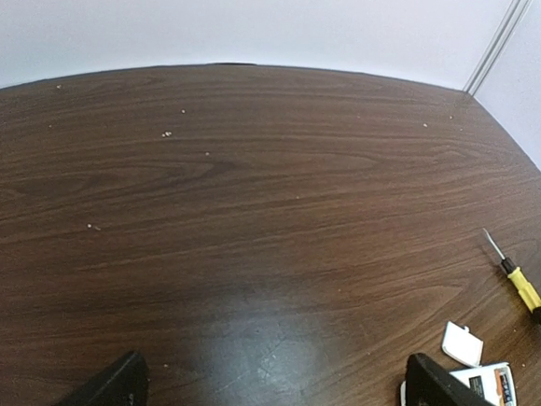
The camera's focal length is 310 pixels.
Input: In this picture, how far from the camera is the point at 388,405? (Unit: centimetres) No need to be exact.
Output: The camera is 20 centimetres from the point at 388,405.
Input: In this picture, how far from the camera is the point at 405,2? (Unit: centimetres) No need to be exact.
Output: The camera is 49 centimetres from the point at 405,2.
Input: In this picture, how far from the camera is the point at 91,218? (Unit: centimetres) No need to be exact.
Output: The camera is 25 centimetres from the point at 91,218.
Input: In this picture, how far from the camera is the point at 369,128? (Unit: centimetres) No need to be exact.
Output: The camera is 43 centimetres from the point at 369,128.
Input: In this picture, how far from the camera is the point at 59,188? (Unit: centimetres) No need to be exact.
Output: The camera is 26 centimetres from the point at 59,188.
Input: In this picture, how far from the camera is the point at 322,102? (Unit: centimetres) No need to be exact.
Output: The camera is 45 centimetres from the point at 322,102.
